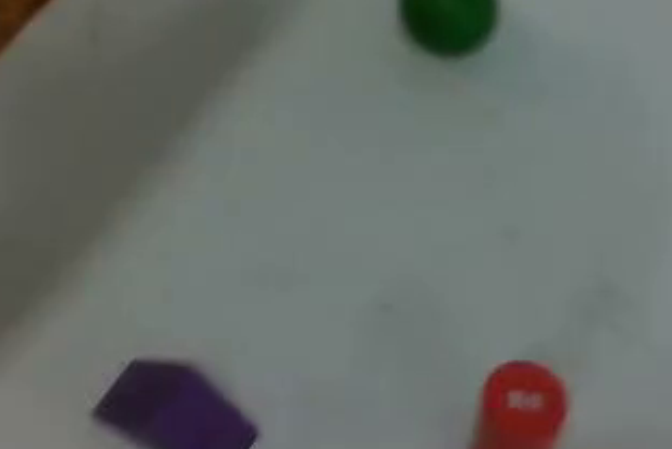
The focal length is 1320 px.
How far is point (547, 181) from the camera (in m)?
0.567
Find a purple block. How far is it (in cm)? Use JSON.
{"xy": [163, 406], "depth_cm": 47.1}
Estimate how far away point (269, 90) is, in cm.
58.9
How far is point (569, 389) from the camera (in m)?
0.515
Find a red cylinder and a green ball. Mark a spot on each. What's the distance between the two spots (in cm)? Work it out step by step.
Red cylinder: at (521, 419), depth ~ 44.2 cm
Green ball: at (447, 1), depth ~ 57.2 cm
Difference in the image plane ~ 16.8 cm
Depth difference = 57.2 - 44.2 = 13.0 cm
Distance = sqrt(difference in the image plane**2 + depth difference**2) = sqrt(16.8**2 + 13.0**2) = 21.2 cm
